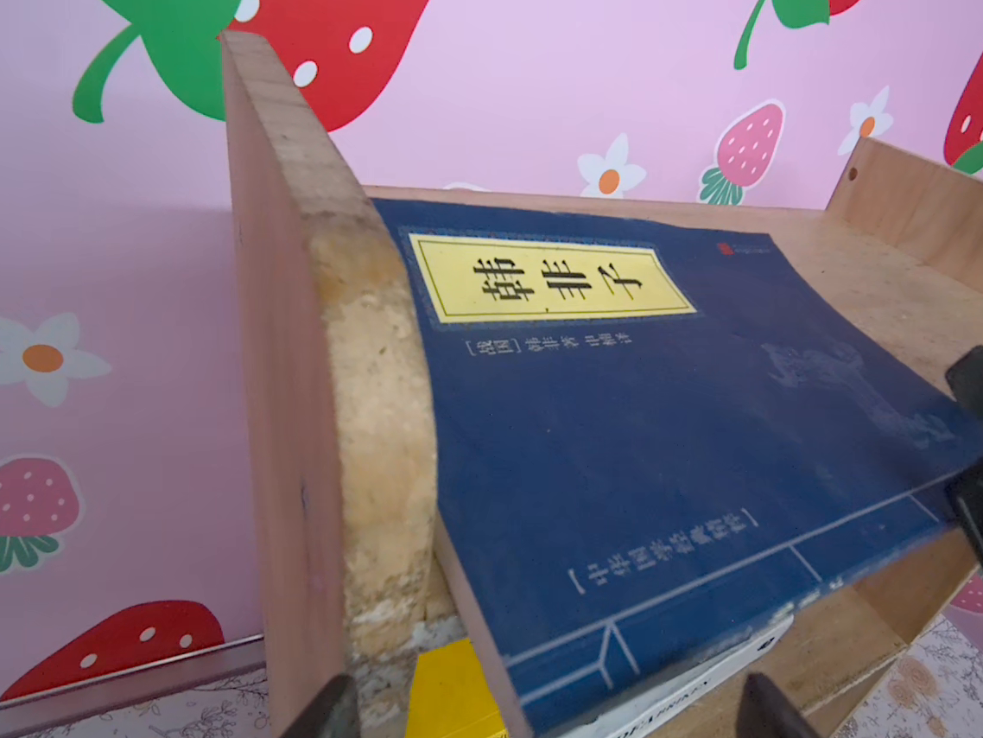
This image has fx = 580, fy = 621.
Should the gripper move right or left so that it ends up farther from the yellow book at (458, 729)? right
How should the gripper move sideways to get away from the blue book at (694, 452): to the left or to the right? left
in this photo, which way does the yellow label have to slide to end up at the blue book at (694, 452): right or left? right
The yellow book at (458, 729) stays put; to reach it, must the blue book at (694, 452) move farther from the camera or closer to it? farther
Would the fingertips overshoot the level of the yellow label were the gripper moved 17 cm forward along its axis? yes
